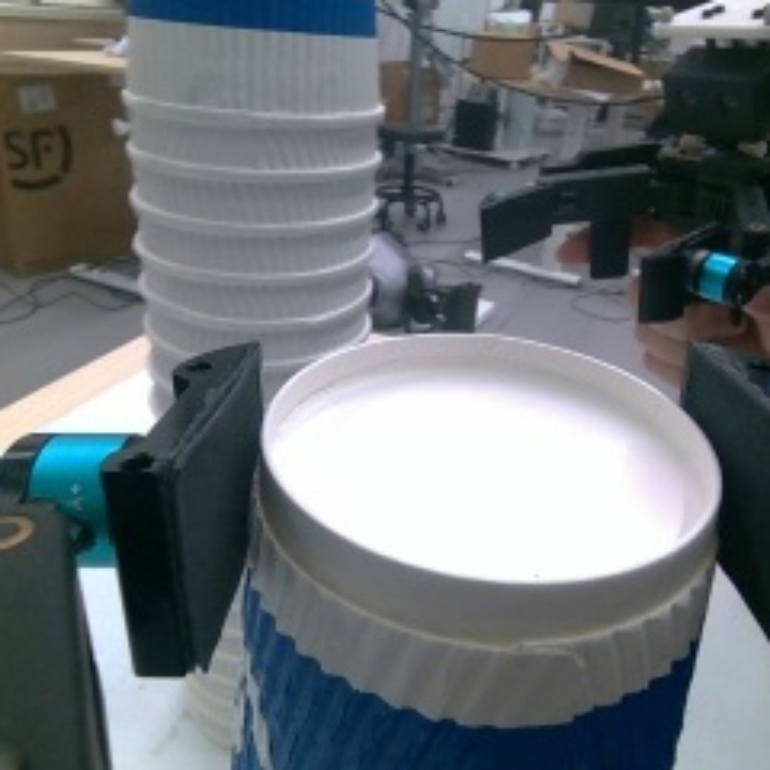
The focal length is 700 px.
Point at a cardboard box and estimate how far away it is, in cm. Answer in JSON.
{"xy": [33, 152], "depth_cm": 233.7}
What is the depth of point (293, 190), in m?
0.20
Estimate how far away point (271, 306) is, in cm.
21.2
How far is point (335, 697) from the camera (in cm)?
7.5
